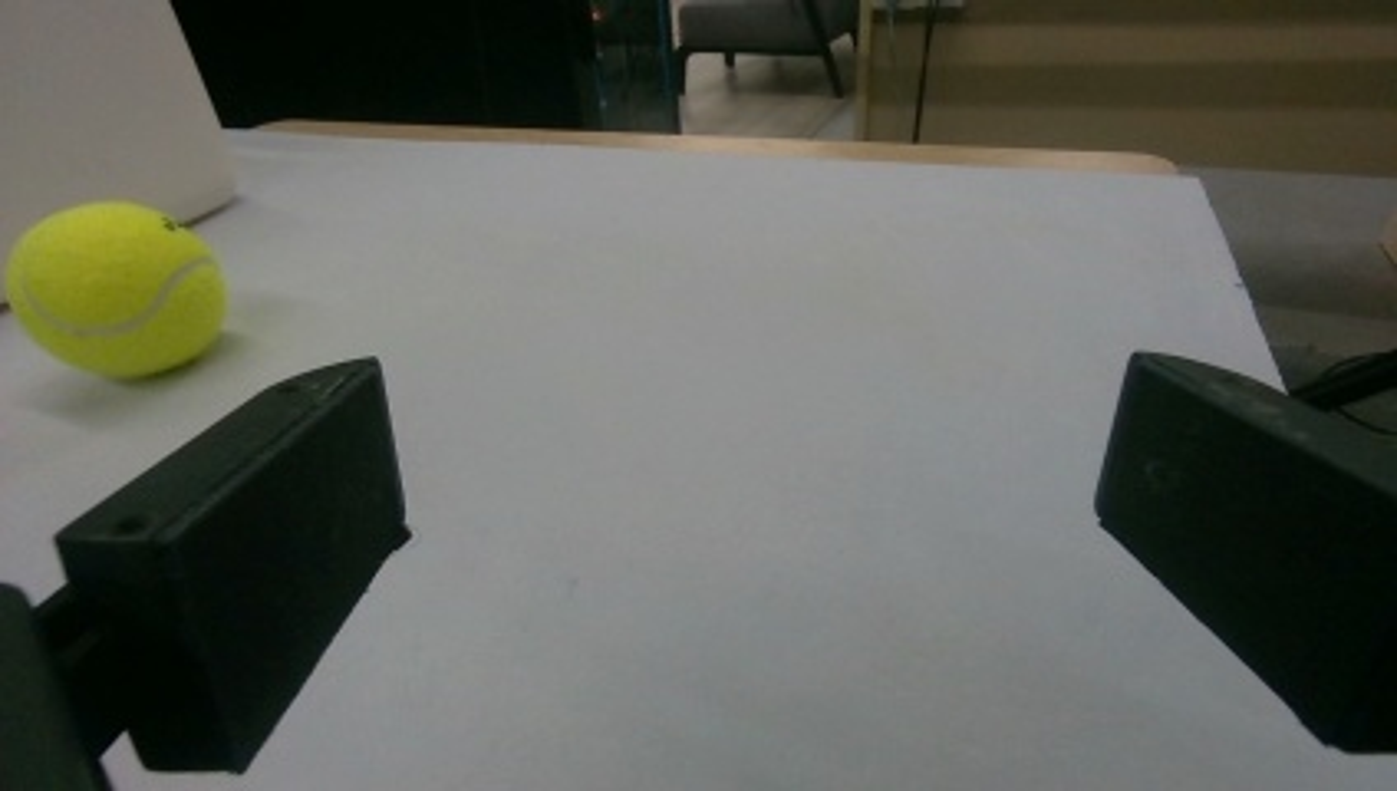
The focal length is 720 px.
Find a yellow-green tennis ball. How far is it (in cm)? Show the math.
Pixel: (113, 275)
Edge pixels: (116, 202), (116, 377)
Apparent size = 377 − 202 = 175 px
Actual size ≈ 6.5 cm
Depth = focal length × actual size ÷ apparent size = 720 × 6.5 ÷ 175 = 26.7 cm
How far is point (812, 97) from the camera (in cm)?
307.5
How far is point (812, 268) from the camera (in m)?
0.316
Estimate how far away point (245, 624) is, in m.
0.063
